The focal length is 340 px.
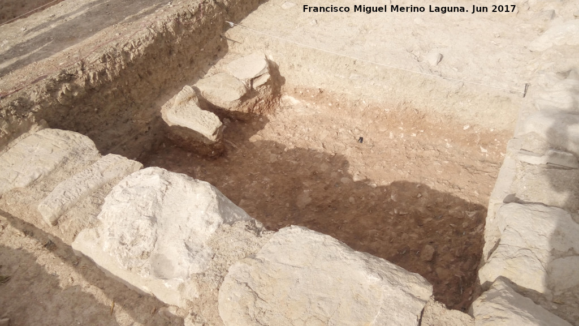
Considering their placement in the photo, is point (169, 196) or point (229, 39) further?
point (229, 39)

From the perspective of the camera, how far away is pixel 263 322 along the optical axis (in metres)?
1.93

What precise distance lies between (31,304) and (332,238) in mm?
2168

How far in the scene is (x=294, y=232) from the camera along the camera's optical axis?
2400 mm

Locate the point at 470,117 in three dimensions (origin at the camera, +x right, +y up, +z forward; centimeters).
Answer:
(229, 57, 433)

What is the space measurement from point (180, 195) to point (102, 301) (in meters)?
0.89

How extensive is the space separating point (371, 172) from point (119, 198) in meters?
2.88

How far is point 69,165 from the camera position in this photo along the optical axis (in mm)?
3061

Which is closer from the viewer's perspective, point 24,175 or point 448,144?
point 24,175

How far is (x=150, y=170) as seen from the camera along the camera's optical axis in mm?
2797

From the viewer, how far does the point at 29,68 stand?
416 centimetres

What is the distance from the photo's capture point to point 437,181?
4047 mm

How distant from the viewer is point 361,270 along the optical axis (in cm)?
211

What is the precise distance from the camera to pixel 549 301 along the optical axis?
212cm

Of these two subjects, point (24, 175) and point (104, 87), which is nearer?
point (24, 175)

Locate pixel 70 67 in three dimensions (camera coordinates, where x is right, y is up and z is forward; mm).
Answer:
(-2423, 1063, 3807)

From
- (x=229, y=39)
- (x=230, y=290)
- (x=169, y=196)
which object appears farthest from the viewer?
(x=229, y=39)

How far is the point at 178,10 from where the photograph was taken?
189 inches

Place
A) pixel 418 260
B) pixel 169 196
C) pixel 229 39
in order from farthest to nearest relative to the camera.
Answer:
pixel 229 39 > pixel 418 260 > pixel 169 196

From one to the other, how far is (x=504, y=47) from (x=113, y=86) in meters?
5.08

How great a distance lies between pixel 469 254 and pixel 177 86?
13.7ft

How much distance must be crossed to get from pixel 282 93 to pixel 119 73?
2.27m

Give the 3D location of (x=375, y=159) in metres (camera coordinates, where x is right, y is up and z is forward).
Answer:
(1.11, 0.05, 4.44)
